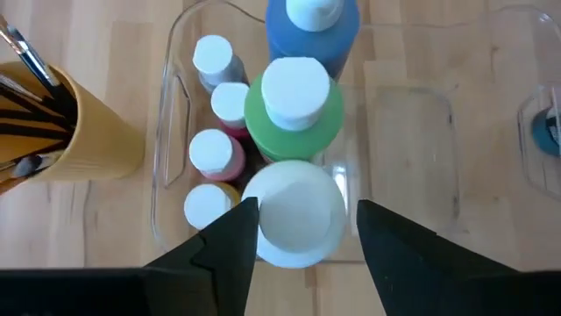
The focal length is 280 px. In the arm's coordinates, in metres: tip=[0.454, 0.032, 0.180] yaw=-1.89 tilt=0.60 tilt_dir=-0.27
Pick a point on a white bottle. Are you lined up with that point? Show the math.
White bottle: at (298, 219)
Spot straight below the gripper: (309, 210)
Gap right in the image: about -0.004 m
Gap up in the image: about -0.003 m
Image right, in the arm's axes = (cos(yaw), sin(yaw)) = (cos(-1.89), sin(-1.89)) = (-0.314, -0.949)
Image up, in the arm's axes = (-sin(yaw), cos(yaw)) = (0.949, -0.314)
Move = gap right * image right + gap up * image up = -0.004 * (-0.314, -0.949) + (-0.003) * (0.949, -0.314) = (-0.002, 0.005) m
Goal = tip + move = (0.454, 0.032) + (-0.002, 0.005) = (0.452, 0.037) m
Distance to move = sqrt((-0.002)^2 + 0.005^2) = 0.005 m
Lined up (within 0.02 m)? 0.005 < 0.02, so yes
